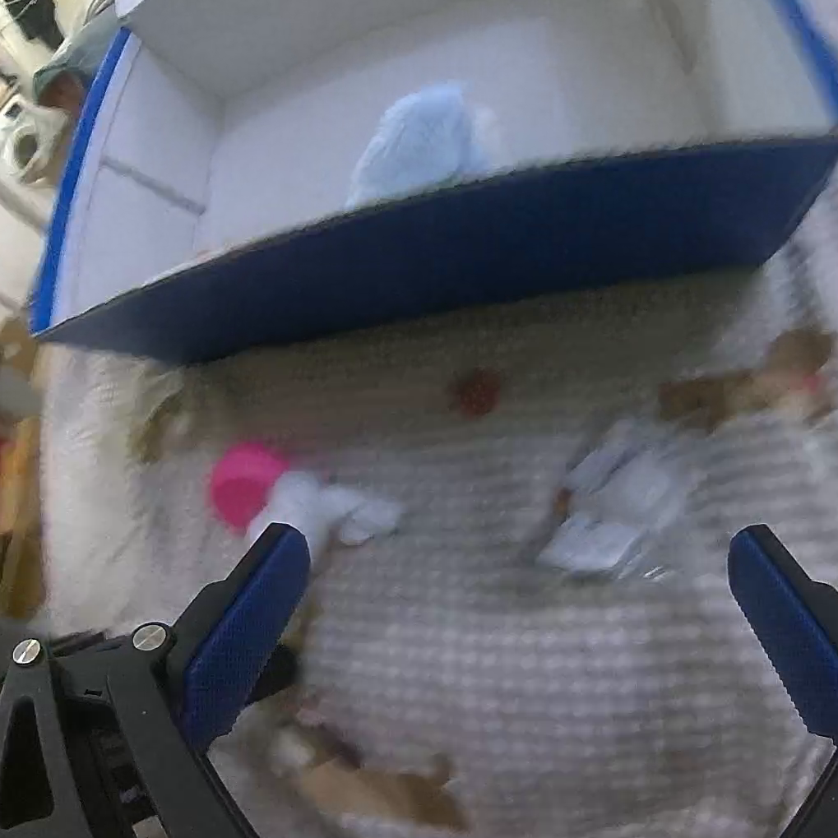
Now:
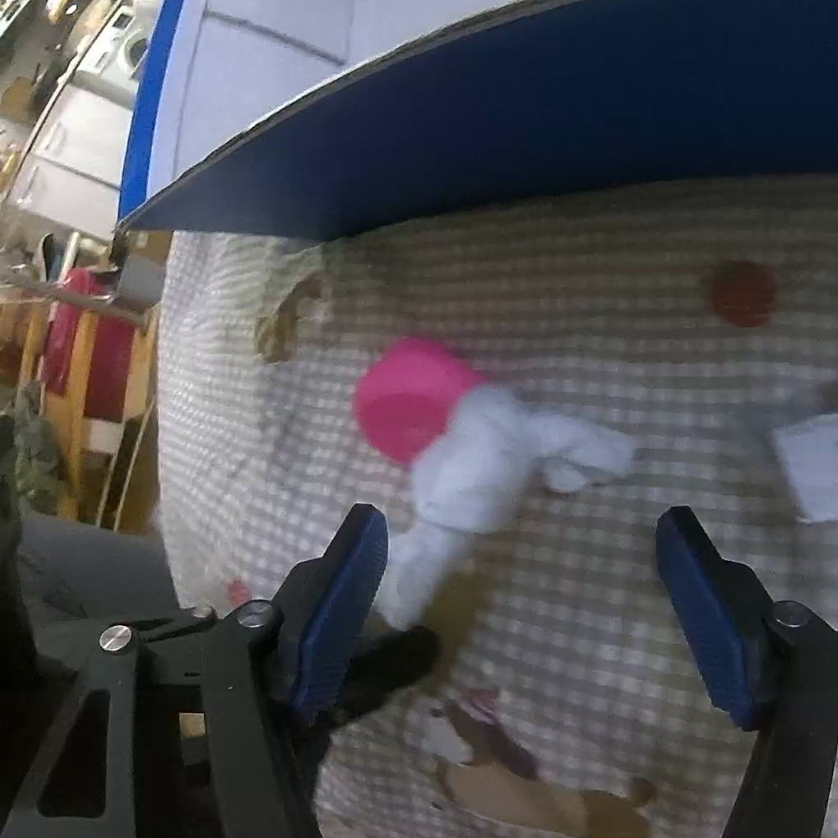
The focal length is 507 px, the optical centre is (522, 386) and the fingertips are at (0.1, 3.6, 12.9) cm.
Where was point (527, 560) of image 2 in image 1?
[332, 594]
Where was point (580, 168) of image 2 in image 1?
[358, 310]
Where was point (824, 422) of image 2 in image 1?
[533, 475]
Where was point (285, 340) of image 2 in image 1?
[153, 446]
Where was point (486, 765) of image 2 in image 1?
[323, 763]
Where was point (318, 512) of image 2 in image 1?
[187, 579]
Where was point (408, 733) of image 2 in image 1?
[258, 745]
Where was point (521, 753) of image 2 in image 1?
[346, 748]
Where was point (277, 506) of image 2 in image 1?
[151, 579]
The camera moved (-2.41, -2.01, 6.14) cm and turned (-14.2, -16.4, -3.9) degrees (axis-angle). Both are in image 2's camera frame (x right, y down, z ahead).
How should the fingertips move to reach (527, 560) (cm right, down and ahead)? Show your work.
Match in image 1: (332, 594)
Lens distortion: too large to triangulate
Estimated depth: about 14.2 cm
Right of the camera: about 0.2 cm
Down from the camera: about 5.1 cm
Offset = (right, down, depth) - fingertips = (0.2, 5.1, 14.2) - (0.1, 3.6, 12.9) = (0.1, 1.5, 1.3) cm
Would closing now pinch that exact spot? maybe
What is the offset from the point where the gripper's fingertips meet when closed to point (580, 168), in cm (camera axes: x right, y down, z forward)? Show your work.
Match in image 1: (358, 310)
Lens distortion: too large to triangulate
Estimated depth: about 14.3 cm
Right of the camera: about 1.8 cm
Down from the camera: about -6.6 cm
Offset = (right, down, depth) - fingertips = (1.8, -6.6, 14.3) - (0.1, 3.6, 12.9) = (1.7, -10.2, 1.4) cm
Would closing now pinch that exact spot? no
